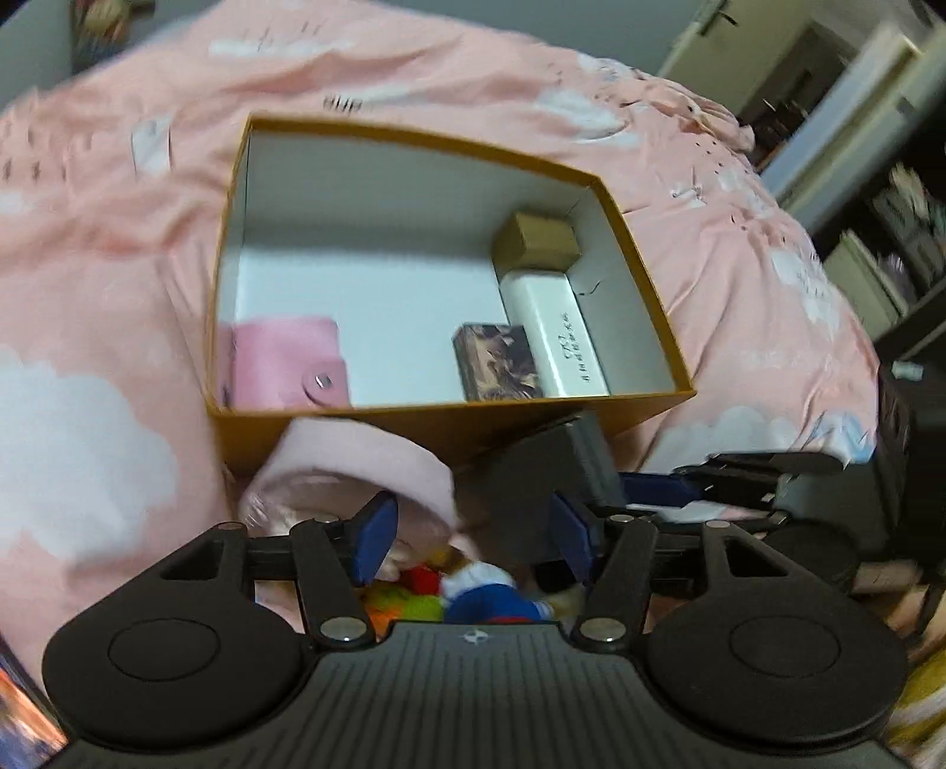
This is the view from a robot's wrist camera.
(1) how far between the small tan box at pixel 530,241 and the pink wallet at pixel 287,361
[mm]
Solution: 222 mm
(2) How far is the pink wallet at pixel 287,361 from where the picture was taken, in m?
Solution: 0.266 m
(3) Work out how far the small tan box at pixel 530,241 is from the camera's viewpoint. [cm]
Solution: 36.1 cm
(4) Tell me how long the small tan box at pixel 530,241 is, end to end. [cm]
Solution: 7.8 cm
